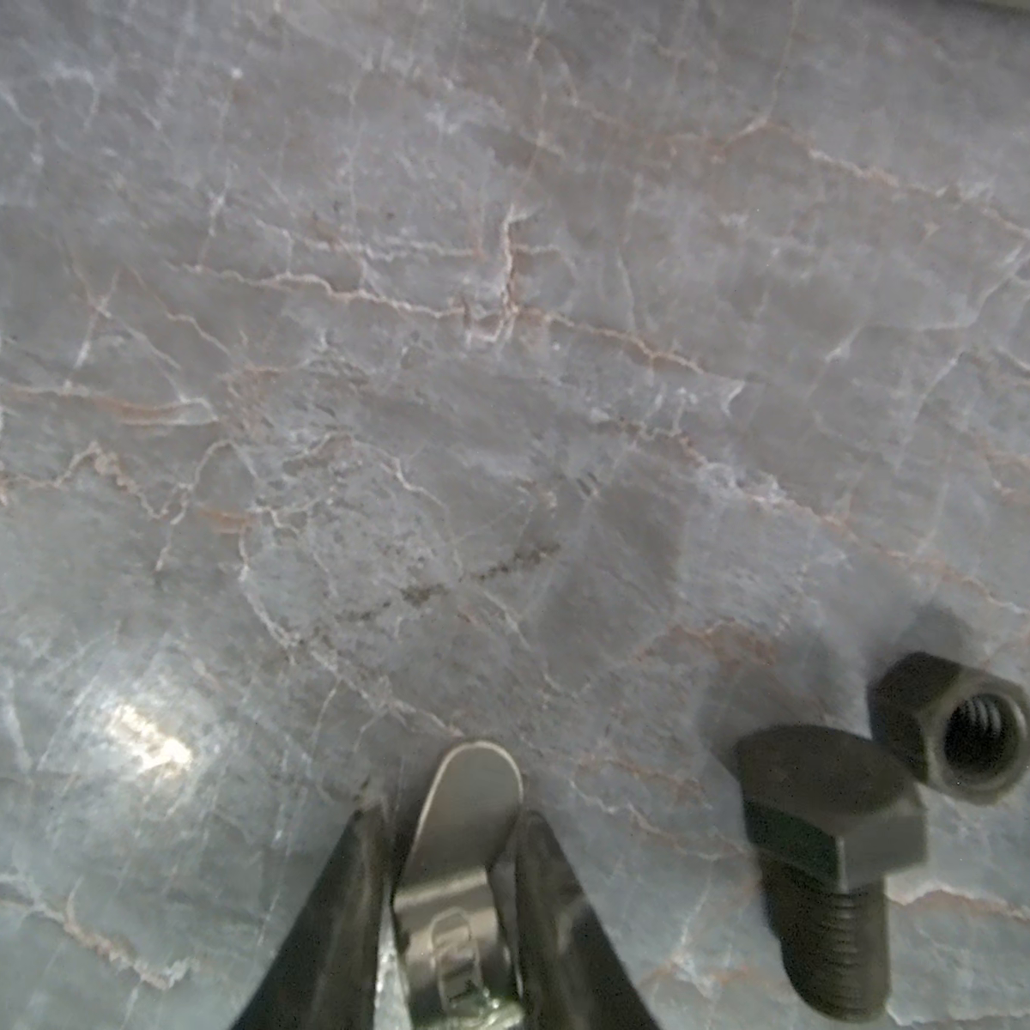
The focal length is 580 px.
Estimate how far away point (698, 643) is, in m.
0.10
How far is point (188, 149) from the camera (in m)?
0.09
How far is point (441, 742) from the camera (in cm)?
9.9
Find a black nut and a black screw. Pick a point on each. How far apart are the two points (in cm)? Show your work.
Black nut: pixel (952, 717), depth ≈ 10.2 cm
Black screw: pixel (832, 802), depth ≈ 8.6 cm
Offset across the image ≈ 3.4 cm
Depth offset = 10.2 - 8.6 = 1.6 cm
Straight-line distance = √(offset across the image² + depth offset²) = √(3.4² + 1.6²) = 3.8 cm
